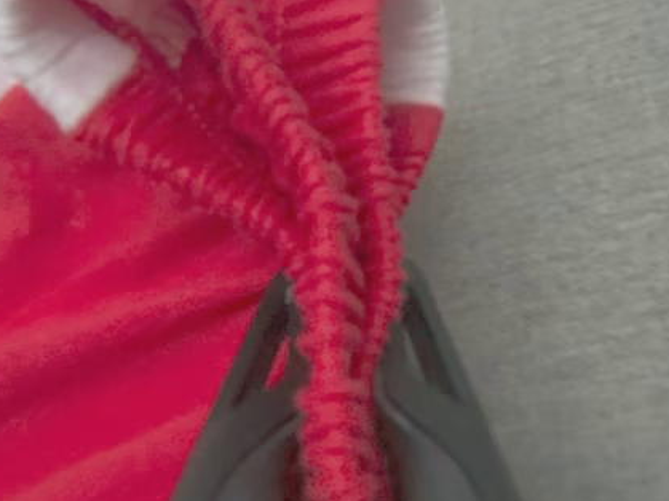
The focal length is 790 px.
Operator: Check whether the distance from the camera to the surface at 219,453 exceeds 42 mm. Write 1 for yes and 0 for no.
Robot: 1
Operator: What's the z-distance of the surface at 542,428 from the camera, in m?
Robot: 0.099 m
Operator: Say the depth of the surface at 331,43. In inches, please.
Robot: 4.1 in
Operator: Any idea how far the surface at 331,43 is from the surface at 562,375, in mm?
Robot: 52 mm
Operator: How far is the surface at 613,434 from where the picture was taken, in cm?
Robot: 9.5 cm
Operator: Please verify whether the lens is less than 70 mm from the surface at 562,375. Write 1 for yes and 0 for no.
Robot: 0
